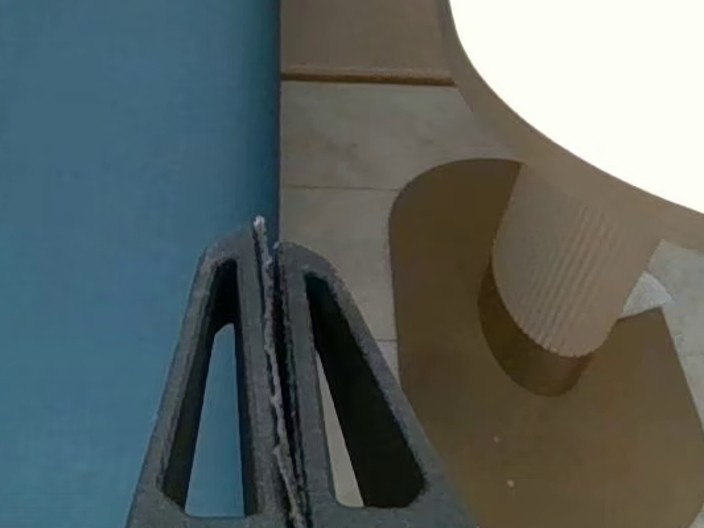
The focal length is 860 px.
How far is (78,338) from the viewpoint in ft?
2.07

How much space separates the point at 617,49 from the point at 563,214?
59.9cm

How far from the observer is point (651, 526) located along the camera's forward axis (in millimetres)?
1124

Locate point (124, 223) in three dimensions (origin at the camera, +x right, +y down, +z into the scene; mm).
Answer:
(-195, -35, 718)

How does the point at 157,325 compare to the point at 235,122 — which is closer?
the point at 157,325

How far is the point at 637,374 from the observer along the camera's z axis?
128.1 cm

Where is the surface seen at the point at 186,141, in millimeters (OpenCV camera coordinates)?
(-158, -115, 804)

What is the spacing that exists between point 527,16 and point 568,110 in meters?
0.08

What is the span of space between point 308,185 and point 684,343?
0.61 m

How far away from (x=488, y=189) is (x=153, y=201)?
86.3 cm

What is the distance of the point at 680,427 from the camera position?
48.52 inches

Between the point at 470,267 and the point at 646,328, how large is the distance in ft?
0.84

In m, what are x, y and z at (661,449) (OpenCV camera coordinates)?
(0.385, 0.240, 1.201)

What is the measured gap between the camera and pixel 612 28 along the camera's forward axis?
471mm

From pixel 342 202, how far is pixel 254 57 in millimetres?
564

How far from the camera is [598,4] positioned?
0.49 m

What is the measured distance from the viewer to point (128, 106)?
0.83 metres

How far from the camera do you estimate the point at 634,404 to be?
1.24m

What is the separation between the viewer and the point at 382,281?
1.34 meters
